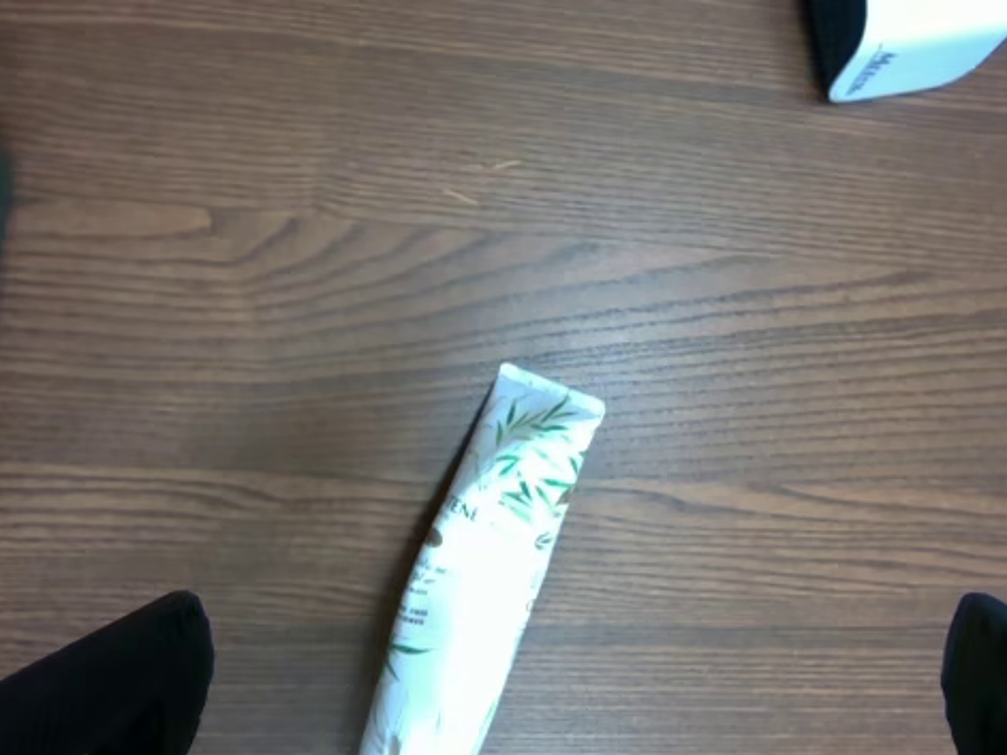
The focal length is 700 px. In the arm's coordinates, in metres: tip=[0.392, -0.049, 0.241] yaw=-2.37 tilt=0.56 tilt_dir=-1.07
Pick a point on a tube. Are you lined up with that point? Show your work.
Tube: at (482, 567)
Where the gripper would land: (486, 504)
Offset right in the image ~ -0.001 m
Offset up in the image ~ -0.027 m
Image right, in the arm's axes = (cos(yaw), sin(yaw)) = (cos(-2.37), sin(-2.37)) = (-0.717, -0.697)
Image up, in the arm's axes = (-sin(yaw), cos(yaw)) = (0.697, -0.717)
Move = offset right * image right + offset up * image up = -0.001 * (-0.717, -0.697) + (-0.027) * (0.697, -0.717) = (-0.018, 0.020) m
Target = tip + move = (0.392, -0.049) + (-0.018, 0.020) = (0.374, -0.029) m
Length of the move = sqrt((-0.018)**2 + 0.020**2) = 0.027 m
Lined up (within 0.02 m)? 0.027 >= 0.02, so no
